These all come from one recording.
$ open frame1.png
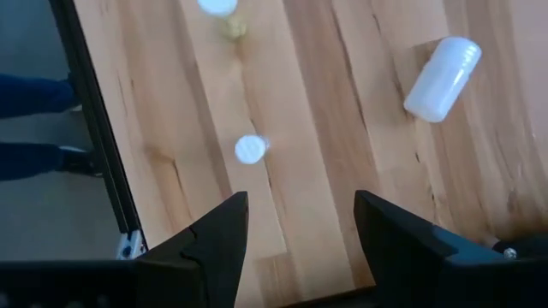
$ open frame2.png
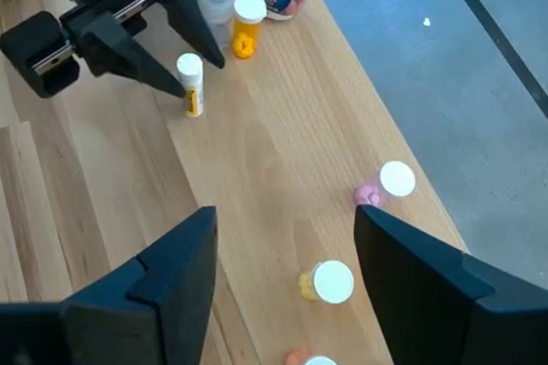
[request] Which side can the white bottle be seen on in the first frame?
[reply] Right.
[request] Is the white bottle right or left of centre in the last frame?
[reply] Left.
